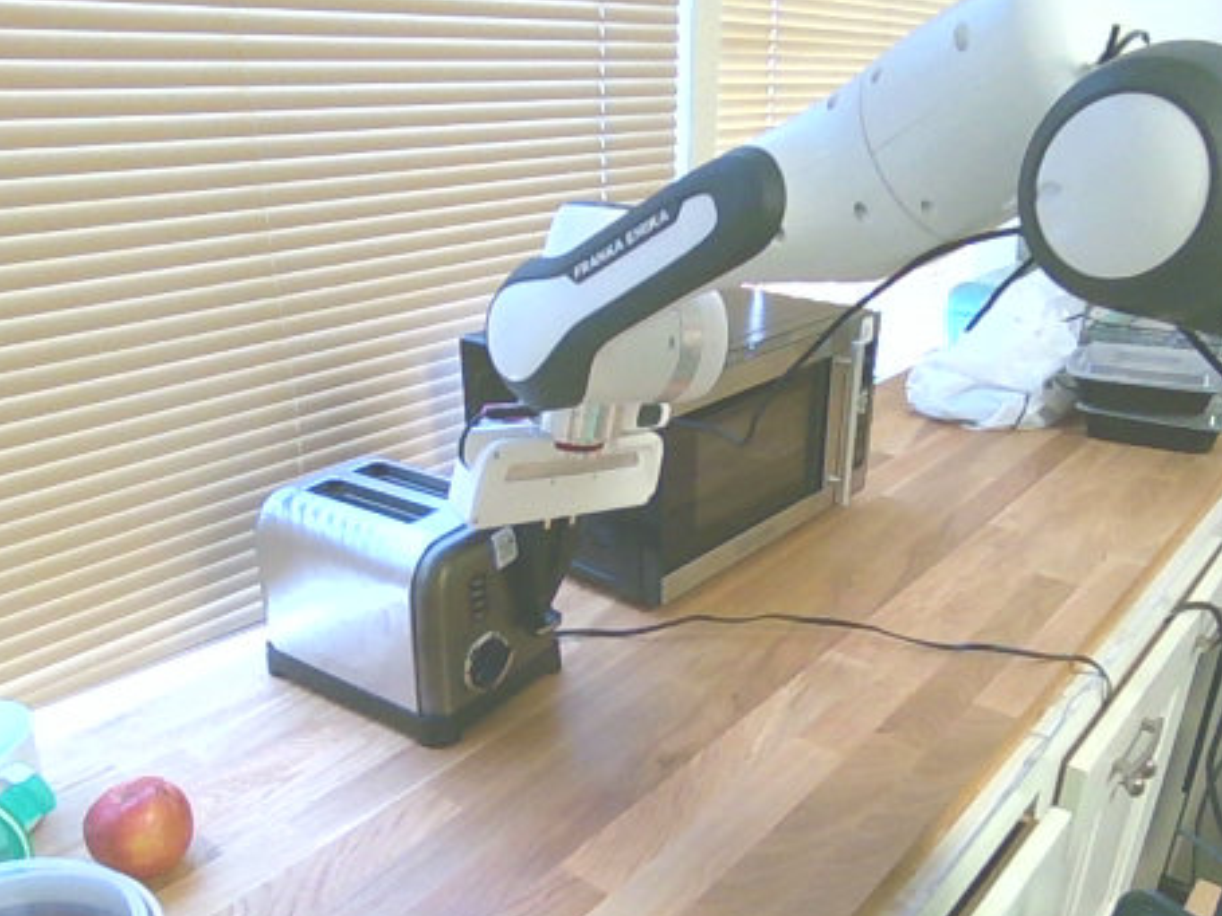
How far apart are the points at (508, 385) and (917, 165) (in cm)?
30.1
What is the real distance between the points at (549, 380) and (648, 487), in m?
0.27
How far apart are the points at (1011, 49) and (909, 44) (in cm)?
6.4
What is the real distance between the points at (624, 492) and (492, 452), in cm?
15.4
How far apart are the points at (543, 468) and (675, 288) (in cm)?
28.1
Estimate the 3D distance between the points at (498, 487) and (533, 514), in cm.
4.8
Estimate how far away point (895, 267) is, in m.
0.61
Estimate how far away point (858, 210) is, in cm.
57.2
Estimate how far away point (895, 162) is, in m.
0.55
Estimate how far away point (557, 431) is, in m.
0.85
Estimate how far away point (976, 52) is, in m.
0.51
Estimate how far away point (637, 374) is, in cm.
73.9
